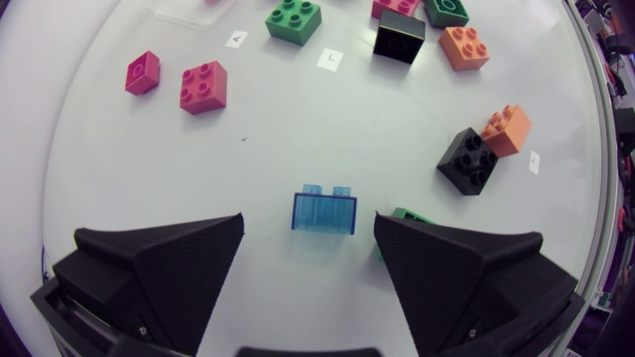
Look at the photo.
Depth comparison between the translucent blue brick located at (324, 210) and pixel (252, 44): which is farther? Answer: pixel (252, 44)
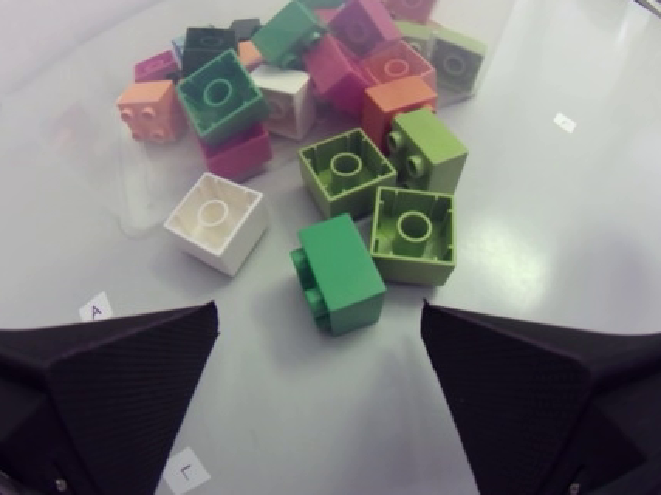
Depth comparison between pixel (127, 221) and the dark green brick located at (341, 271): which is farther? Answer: pixel (127, 221)
